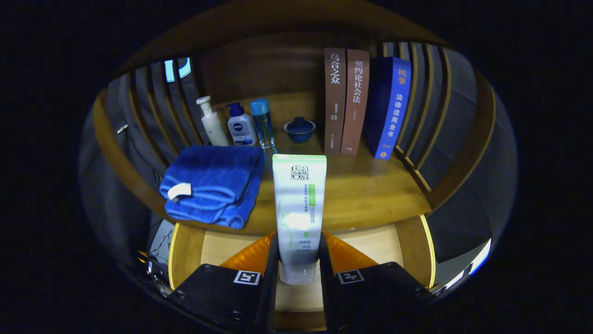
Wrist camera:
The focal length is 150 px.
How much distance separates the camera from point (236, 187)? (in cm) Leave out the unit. 19.5
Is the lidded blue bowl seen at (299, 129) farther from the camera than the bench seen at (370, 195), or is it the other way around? lidded blue bowl
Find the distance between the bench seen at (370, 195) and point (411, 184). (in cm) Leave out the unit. 9.4
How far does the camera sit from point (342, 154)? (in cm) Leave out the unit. 29.7
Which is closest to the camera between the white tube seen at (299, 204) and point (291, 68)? white tube seen at (299, 204)
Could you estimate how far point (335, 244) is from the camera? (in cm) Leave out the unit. 11.1
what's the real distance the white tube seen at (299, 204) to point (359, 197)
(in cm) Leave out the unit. 13.7
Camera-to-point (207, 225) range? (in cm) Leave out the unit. 17.0
